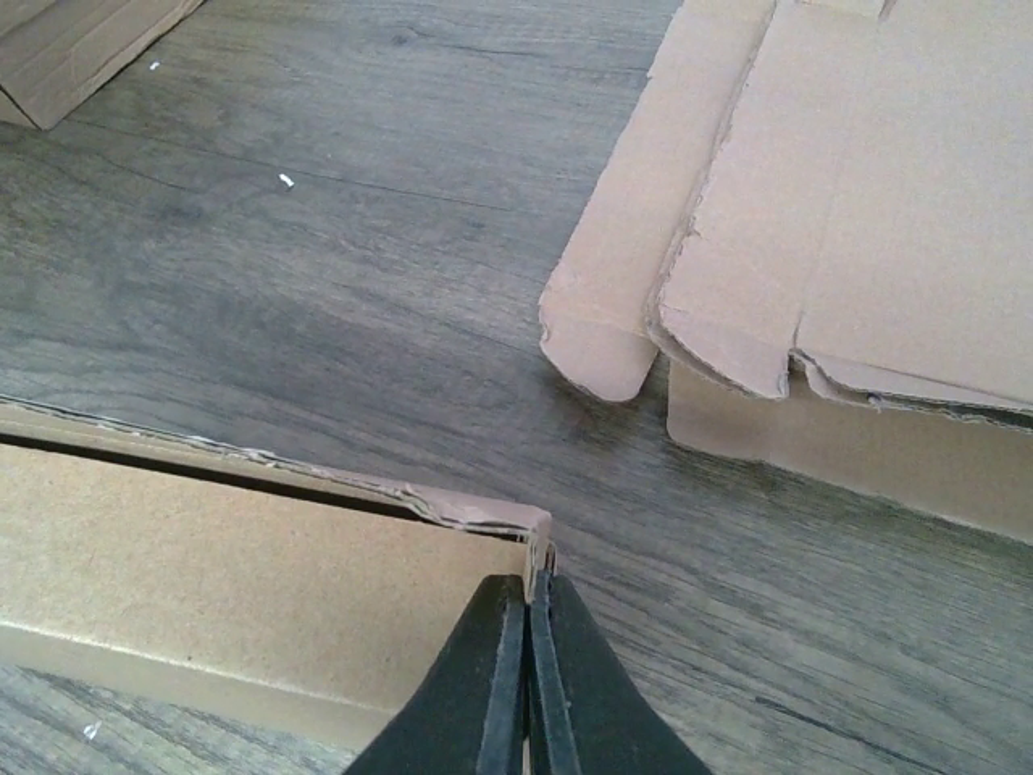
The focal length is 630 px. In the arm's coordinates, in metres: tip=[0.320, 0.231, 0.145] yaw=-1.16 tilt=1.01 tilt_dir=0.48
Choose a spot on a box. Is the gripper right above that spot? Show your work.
Box: pixel (260, 588)
Spot straight below the gripper: (523, 614)
Gap right in the picture ≈ -0.044 m
Gap up in the picture ≈ 0.005 m
Picture right, in the arm's axes = (cos(yaw), sin(yaw)) = (cos(-1.16), sin(-1.16)) = (0.399, -0.917)
Picture up, in the arm's axes = (-sin(yaw), cos(yaw)) = (0.917, 0.399)
Move = gap right × picture right + gap up × picture up = -0.044 × (0.399, -0.917) + 0.005 × (0.917, 0.399) = (-0.013, 0.042) m
Goal = tip + move = (0.320, 0.231) + (-0.013, 0.042) = (0.307, 0.273) m
Distance to move = √((-0.013)² + 0.042²) = 0.044 m
Lined up (within 0.02 m)? 0.044 ≥ 0.02, so no
